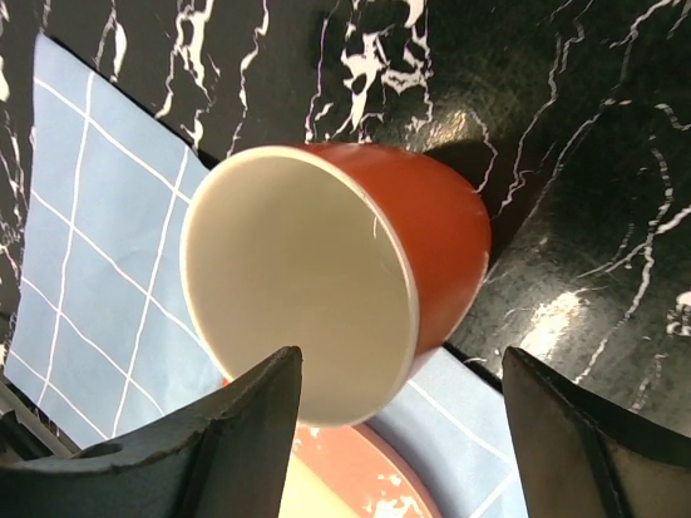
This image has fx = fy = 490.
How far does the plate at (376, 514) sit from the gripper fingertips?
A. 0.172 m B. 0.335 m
A
